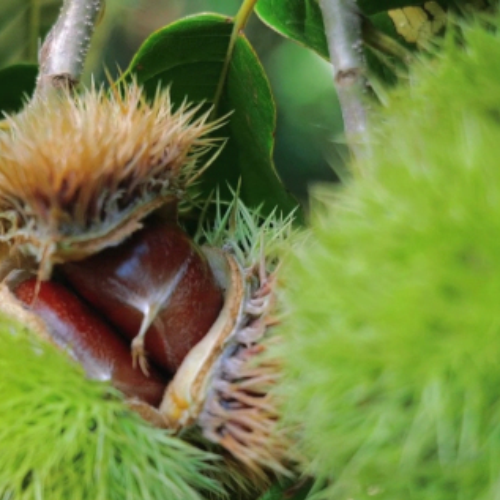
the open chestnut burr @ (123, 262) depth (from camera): 15.6 centimetres
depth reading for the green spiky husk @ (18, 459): 14.0 centimetres
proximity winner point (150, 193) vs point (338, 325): Point (338, 325)
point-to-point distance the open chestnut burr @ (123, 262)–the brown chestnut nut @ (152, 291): 0.6 centimetres
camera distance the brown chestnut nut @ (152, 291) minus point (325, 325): 3.5 centimetres
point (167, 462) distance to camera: 14.5 centimetres
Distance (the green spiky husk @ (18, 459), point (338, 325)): 4.7 centimetres
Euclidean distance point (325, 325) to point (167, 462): 3.5 centimetres
